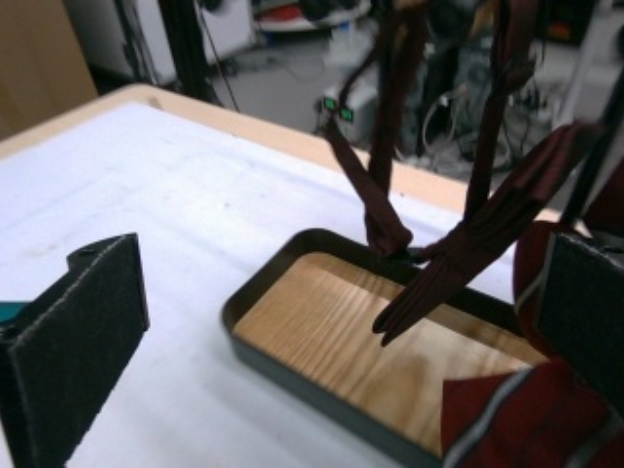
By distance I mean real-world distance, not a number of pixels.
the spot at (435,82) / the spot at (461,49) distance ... 5.1 in.
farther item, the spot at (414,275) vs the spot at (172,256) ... The spot at (172,256).
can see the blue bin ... No.
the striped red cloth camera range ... 6.4 in.
